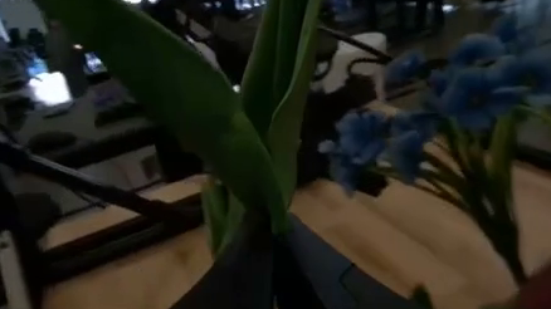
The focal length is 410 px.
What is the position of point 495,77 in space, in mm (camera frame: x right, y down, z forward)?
(116, -41, 230)

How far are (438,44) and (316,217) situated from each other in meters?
4.40

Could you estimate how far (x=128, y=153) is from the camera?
968 millimetres

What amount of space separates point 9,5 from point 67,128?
3.81 meters

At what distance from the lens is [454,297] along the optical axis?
444 millimetres

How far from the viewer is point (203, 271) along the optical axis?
1.779 ft

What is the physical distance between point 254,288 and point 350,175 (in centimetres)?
20.6

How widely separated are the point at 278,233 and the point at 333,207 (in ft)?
1.79

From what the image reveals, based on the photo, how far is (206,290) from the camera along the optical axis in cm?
6.4

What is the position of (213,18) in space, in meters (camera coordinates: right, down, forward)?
(-0.091, -0.197, 0.588)

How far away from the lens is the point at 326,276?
0.07 meters

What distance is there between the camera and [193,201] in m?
0.68

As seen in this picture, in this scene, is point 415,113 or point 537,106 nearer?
point 537,106

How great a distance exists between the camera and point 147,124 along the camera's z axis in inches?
38.25

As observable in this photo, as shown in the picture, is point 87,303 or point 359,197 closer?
point 87,303

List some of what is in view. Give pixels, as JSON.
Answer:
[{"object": "red tulip stem", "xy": [263, 171]}]

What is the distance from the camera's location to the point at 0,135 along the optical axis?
1.599 ft

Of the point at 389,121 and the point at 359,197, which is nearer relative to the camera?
the point at 389,121
